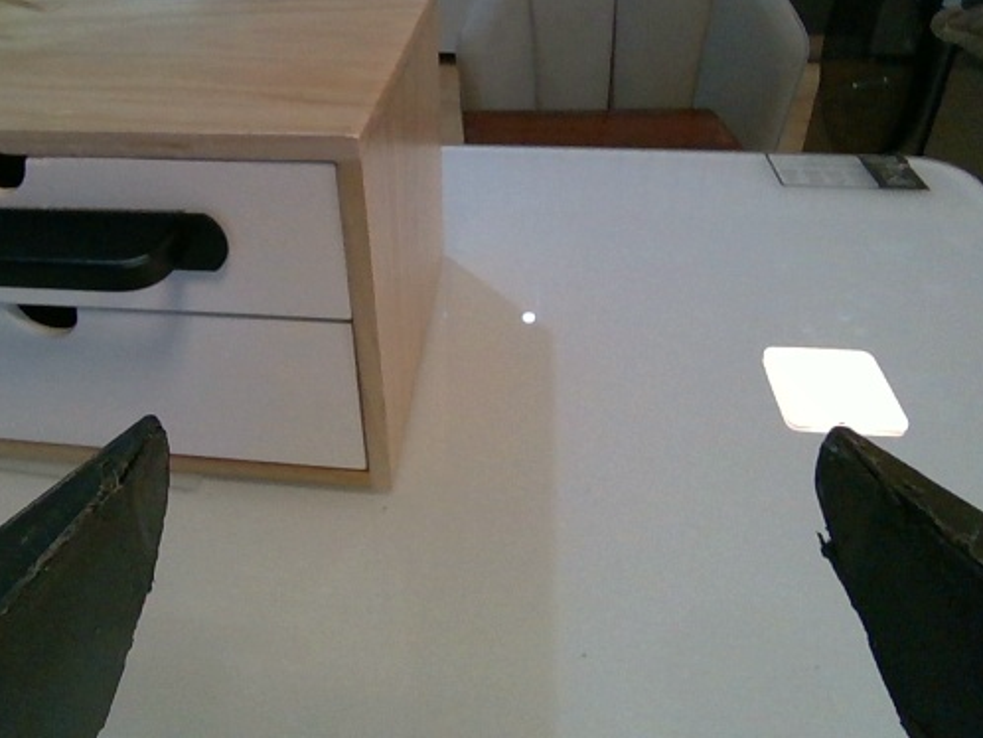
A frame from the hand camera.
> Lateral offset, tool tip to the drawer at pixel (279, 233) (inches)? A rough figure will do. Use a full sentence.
In the left-right direction, the drawer at pixel (279, 233) is displaced from the claw by 3 in to the left.
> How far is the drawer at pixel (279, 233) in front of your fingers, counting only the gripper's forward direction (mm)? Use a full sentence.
In the gripper's forward direction, the gap from the tips to the drawer at pixel (279, 233) measures 231 mm.
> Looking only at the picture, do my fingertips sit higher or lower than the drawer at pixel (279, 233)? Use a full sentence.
In the picture, the fingertips appear lower than the drawer at pixel (279, 233).
